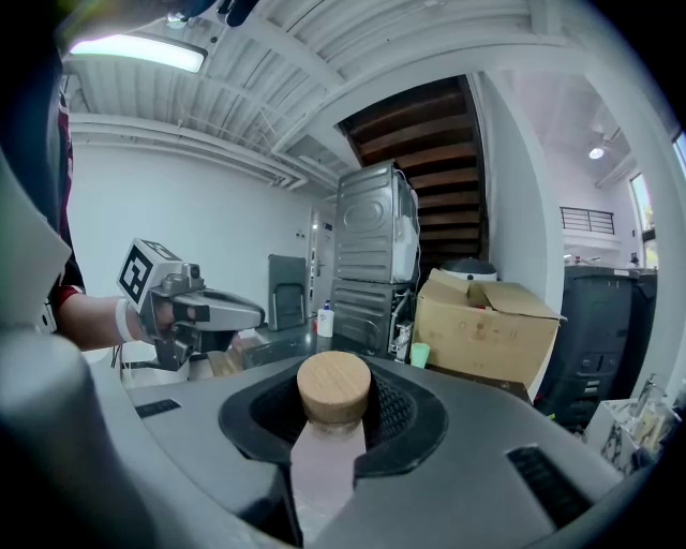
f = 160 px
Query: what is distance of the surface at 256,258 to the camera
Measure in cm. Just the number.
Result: 213.5
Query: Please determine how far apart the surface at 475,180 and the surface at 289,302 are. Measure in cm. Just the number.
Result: 275.5
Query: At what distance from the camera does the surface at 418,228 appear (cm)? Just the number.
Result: 124.7
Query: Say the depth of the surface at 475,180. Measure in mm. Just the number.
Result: 1264
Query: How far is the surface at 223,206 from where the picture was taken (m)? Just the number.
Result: 1.738
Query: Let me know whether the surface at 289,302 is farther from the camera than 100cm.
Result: yes
